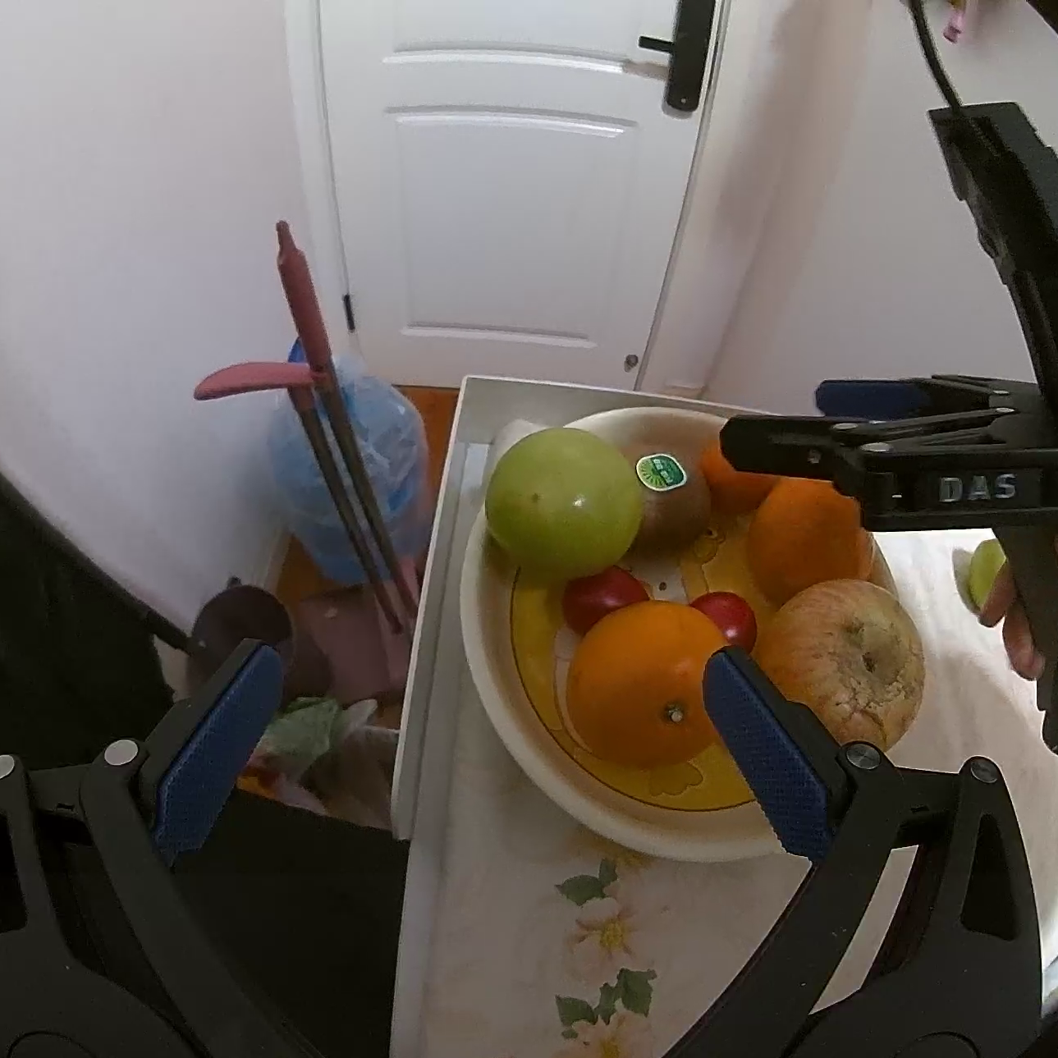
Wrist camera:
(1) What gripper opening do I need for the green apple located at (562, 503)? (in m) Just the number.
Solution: 0.052
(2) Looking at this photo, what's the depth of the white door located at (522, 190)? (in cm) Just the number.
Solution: 88.2
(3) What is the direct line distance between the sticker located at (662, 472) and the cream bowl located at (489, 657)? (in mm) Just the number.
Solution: 99
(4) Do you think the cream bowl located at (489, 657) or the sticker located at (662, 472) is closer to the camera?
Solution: cream bowl
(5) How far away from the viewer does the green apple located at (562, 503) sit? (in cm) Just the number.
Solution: 15.1
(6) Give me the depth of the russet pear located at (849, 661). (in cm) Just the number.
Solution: 12.3
